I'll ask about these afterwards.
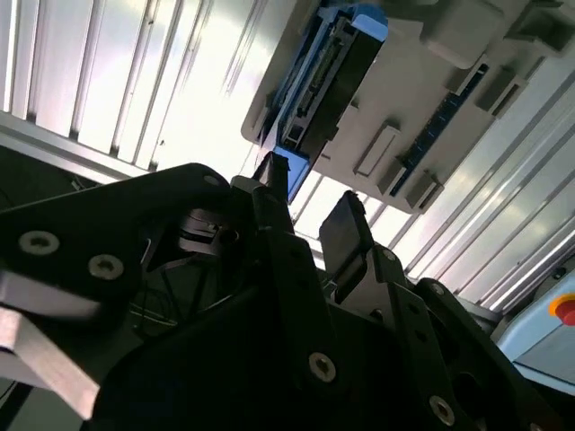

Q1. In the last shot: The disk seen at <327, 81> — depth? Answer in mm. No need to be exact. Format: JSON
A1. {"value_mm": 174}

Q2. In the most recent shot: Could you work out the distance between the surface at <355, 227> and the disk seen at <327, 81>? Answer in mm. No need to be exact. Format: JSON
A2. {"value_mm": 80}

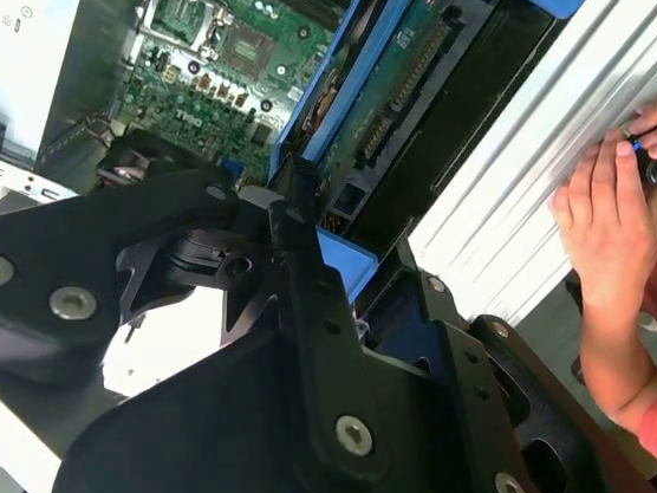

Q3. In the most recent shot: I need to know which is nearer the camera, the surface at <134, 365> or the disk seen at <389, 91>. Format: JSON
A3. {"value": "disk seen at <389, 91>"}

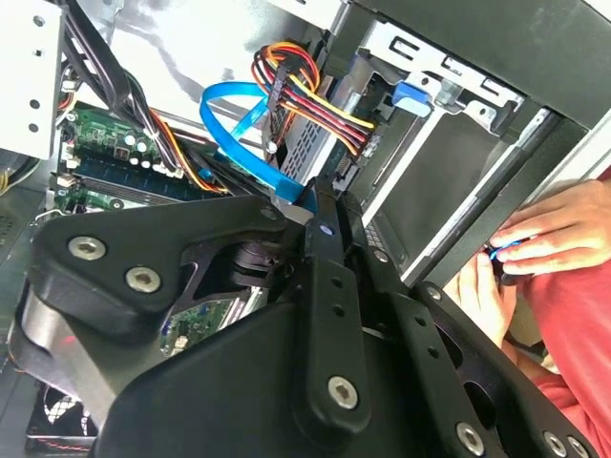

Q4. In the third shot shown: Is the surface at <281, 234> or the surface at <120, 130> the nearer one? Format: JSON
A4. {"value": "surface at <281, 234>"}

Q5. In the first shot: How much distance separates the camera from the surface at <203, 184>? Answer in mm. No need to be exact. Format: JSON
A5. {"value_mm": 109}

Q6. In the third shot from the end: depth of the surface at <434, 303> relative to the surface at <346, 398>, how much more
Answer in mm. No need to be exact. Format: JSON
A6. {"value_mm": 52}

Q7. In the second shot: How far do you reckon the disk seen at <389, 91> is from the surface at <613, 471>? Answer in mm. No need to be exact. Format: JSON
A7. {"value_mm": 98}

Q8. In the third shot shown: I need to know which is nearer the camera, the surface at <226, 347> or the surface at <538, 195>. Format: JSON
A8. {"value": "surface at <226, 347>"}

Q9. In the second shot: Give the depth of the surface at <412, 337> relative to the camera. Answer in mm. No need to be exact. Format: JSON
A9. {"value_mm": 117}

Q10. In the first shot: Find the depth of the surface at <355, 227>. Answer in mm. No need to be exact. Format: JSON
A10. {"value_mm": 137}

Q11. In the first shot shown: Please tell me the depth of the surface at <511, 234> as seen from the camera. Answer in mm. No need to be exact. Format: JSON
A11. {"value_mm": 412}

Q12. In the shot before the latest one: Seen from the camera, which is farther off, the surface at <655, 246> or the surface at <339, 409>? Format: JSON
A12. {"value": "surface at <655, 246>"}

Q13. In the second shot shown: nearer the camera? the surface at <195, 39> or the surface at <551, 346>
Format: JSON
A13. {"value": "surface at <195, 39>"}

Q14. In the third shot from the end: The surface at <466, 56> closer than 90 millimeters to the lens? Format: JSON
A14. {"value": false}

